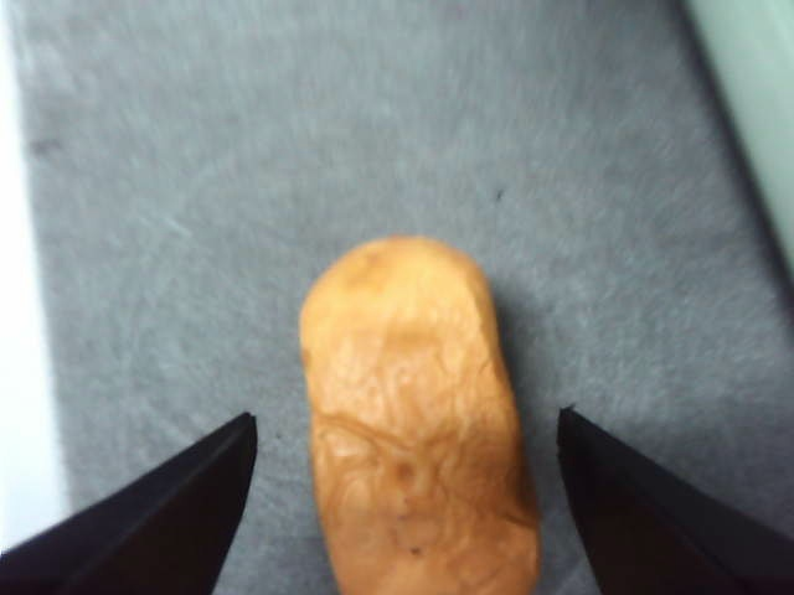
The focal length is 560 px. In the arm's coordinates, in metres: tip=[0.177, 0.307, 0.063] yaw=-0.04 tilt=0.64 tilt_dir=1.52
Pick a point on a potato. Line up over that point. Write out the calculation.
Potato: at (417, 422)
Where the gripper would land: (411, 430)
Error right in the picture ≈ 0.001 m
Error up in the picture ≈ 0.001 m
Picture right, in the arm's axes = (cos(yaw), sin(yaw)) = (cos(-0.04), sin(-0.04)) = (0.999, -0.040)
Picture up, in the arm's axes = (-sin(yaw), cos(yaw)) = (0.040, 0.999)
Move = error right × picture right + error up × picture up = 0.001 × (0.999, -0.040) + 0.001 × (0.040, 0.999) = (0.001, 0.001) m
New position = tip + move = (0.177, 0.307) + (0.001, 0.001) = (0.178, 0.308) m
Distance to move = √(0.001² + 0.001²) = 0.001 m
Lined up already (within 0.02 m)? 0.001 < 0.02, so yes
